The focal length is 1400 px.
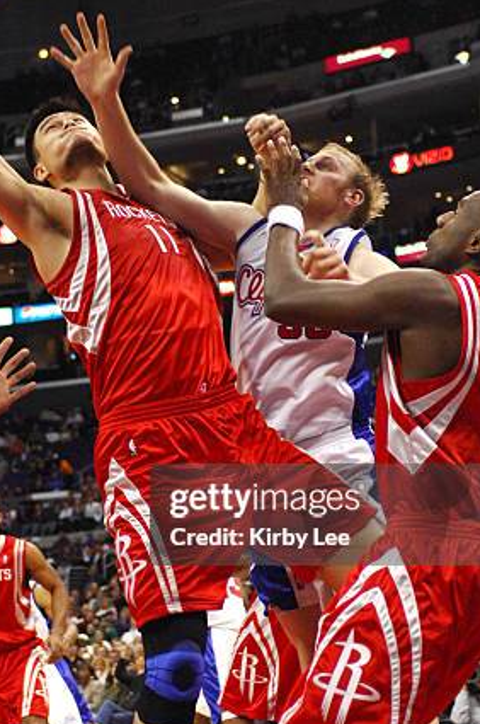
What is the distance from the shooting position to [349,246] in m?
4.97

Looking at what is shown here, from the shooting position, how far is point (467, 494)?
354cm

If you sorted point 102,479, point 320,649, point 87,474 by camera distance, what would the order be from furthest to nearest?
1. point 87,474
2. point 102,479
3. point 320,649

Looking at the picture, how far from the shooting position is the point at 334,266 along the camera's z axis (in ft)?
13.0

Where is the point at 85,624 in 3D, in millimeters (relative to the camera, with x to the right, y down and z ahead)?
(-2024, 3444, 18449)

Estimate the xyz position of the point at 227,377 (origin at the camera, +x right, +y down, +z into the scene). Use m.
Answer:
(-0.04, 0.05, 4.53)

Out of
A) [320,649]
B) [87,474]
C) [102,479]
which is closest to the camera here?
[320,649]

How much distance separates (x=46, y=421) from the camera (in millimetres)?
35779

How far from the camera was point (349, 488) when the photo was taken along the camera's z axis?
15.8 ft

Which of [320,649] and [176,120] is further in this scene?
[176,120]

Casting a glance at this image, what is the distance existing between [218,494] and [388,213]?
3207 cm

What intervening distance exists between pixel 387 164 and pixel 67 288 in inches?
1141

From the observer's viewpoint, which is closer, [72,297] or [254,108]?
[72,297]

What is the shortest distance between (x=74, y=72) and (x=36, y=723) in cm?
520

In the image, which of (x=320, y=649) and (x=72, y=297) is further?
(x=72, y=297)

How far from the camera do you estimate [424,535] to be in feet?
11.5

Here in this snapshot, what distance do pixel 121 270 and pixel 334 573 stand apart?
47.5 inches

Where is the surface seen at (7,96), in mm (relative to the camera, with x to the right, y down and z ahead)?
(-6313, -7215, 37920)

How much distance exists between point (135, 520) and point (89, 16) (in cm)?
3421

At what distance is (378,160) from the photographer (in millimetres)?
33171

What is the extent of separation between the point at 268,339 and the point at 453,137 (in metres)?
28.1

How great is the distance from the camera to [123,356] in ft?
14.5

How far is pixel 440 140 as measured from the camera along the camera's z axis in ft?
106
